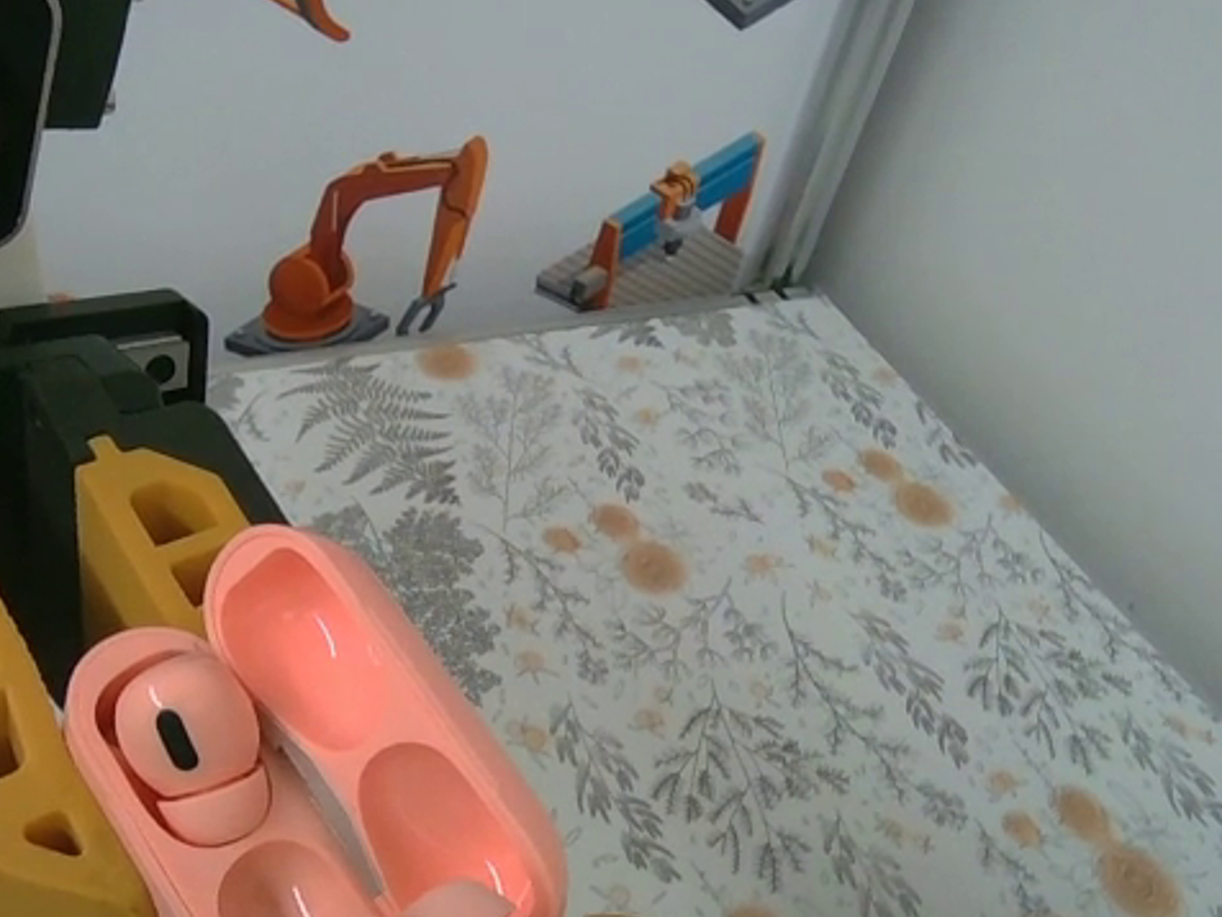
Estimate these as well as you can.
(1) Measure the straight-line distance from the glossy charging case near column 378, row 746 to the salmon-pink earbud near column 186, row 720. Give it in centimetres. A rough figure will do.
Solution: ~2 cm
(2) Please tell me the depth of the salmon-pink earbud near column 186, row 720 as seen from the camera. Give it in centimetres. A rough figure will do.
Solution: ~11 cm
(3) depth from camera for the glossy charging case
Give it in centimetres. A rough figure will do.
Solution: ~11 cm
